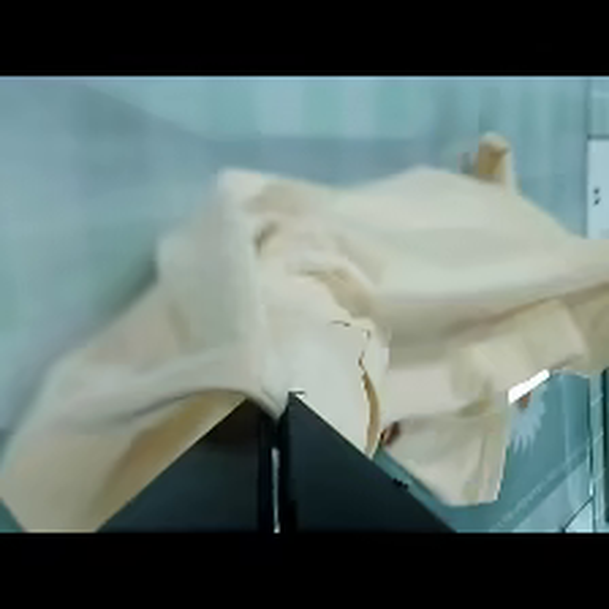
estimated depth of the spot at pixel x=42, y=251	0.285 metres
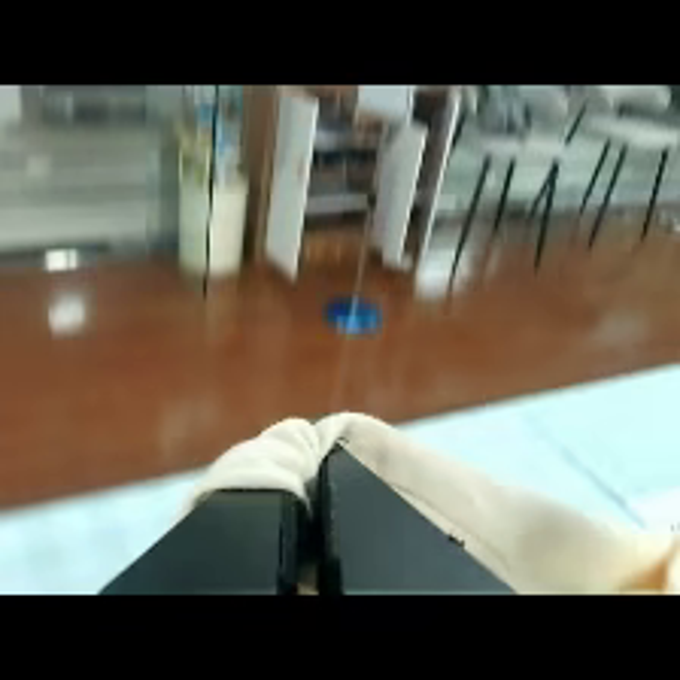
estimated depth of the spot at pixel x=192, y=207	2.480 metres
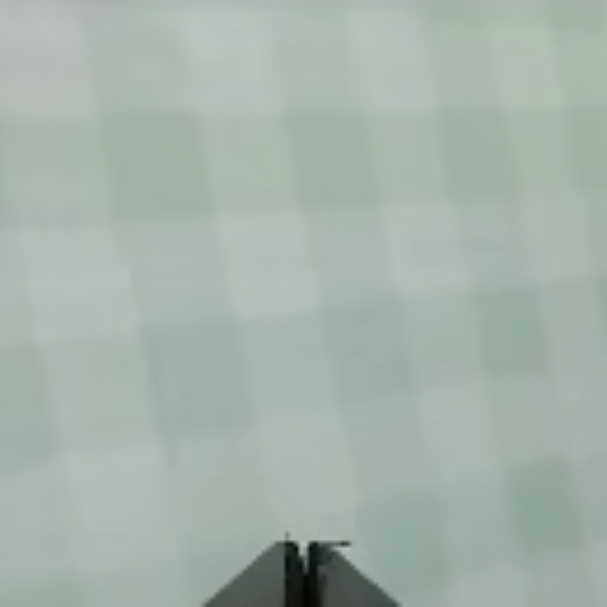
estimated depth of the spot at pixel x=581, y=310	0.516 metres
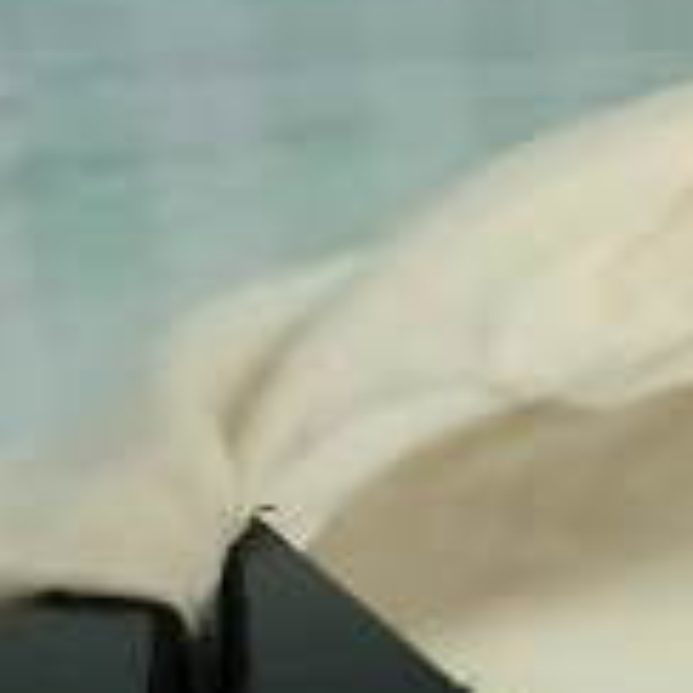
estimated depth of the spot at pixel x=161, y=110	0.379 metres
